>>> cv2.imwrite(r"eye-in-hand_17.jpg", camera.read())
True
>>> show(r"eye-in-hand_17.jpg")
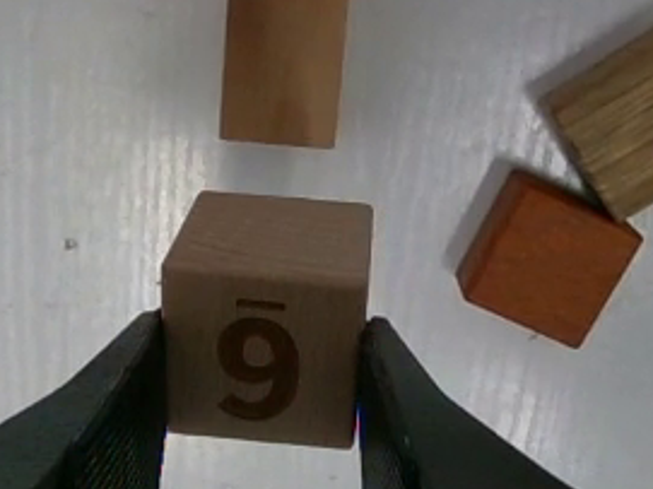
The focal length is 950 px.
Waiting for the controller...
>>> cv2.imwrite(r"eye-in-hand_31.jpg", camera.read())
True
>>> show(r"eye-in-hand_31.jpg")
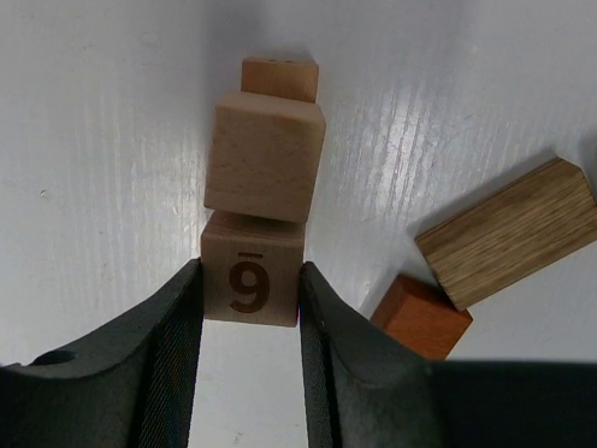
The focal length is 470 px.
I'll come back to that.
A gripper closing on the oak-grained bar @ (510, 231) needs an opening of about 0.03 m.
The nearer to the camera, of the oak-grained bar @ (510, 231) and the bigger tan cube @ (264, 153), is the bigger tan cube.
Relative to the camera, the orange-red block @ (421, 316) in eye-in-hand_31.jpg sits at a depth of 0.18 m.
